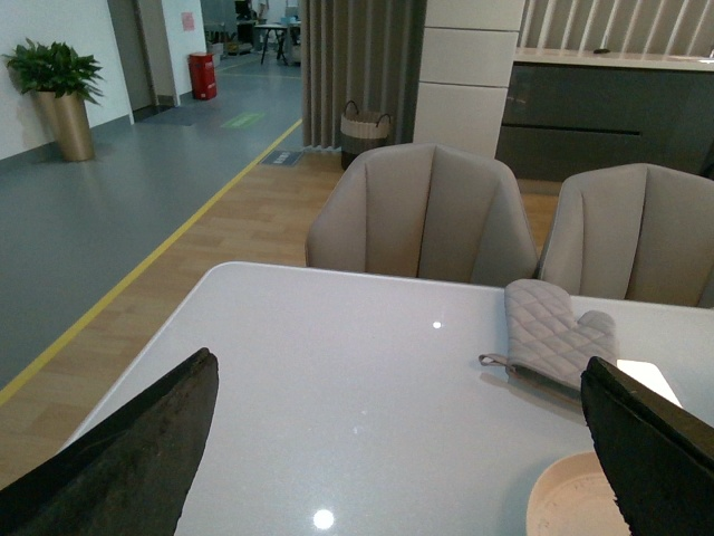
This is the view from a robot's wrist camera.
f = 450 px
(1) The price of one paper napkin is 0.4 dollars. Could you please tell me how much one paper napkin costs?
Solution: One paper napkin costs 0.4 dollars.
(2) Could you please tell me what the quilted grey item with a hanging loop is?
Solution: It is an oven mitt.
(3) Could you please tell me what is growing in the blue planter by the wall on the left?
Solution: A leafy green plant, but the planter is gold.
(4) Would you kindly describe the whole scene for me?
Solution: A glossy white table fills the foreground, with a quilted mitt and a round, pale dish on its right side and two padded chairs behind it. Beyond are cabinets, a curtain and a wood-look floor, with a yellow line separating it from a grey walkway. A potted plant and a red bin stand along the walkway.
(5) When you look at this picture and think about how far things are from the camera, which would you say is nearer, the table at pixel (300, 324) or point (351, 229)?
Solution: Should be the table at pixel (300, 324).
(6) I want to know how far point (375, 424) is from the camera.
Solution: I'd estimate 51.2 cm.
